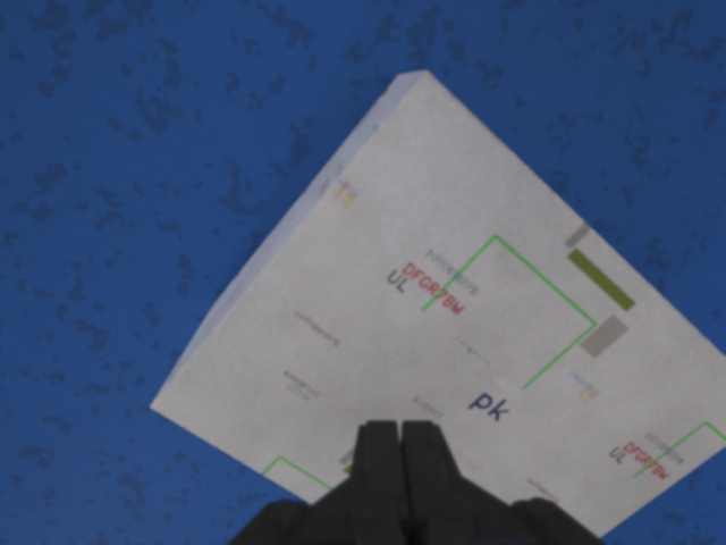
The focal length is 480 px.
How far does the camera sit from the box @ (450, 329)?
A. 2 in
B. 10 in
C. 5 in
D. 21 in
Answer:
C
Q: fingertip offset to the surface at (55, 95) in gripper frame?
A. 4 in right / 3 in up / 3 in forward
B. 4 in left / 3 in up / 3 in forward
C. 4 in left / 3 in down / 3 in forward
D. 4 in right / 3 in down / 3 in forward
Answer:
B
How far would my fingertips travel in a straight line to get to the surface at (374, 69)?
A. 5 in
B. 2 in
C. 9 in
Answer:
A
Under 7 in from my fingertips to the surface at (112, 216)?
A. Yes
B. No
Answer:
A
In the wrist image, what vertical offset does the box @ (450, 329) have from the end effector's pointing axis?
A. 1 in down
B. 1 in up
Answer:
B
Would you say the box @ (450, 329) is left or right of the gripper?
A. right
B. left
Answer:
A
